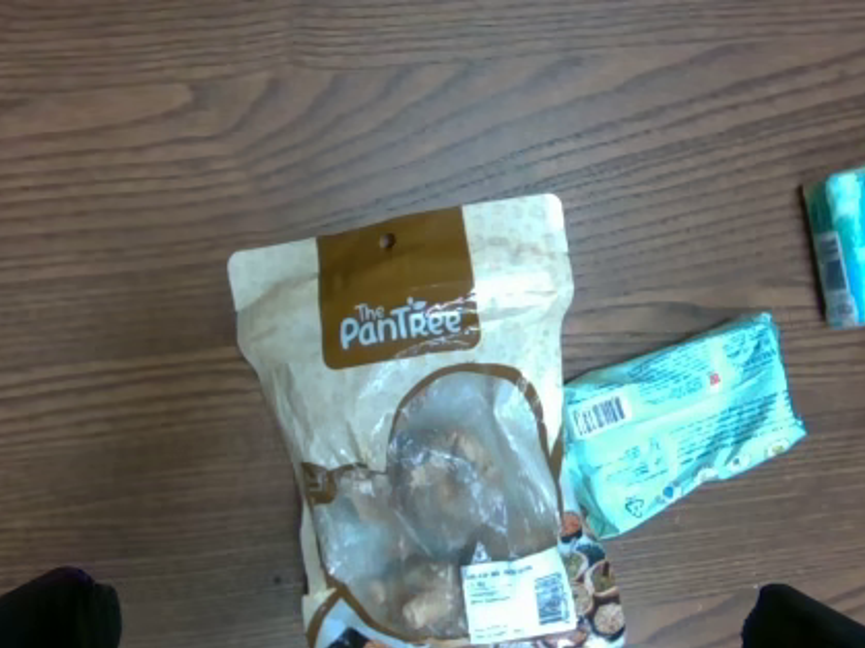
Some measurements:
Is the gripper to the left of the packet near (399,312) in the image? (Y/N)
N
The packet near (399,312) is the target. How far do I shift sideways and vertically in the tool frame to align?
left by 1.2 centimeters / down by 3.2 centimeters
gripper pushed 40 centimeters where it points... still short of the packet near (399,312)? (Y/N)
N
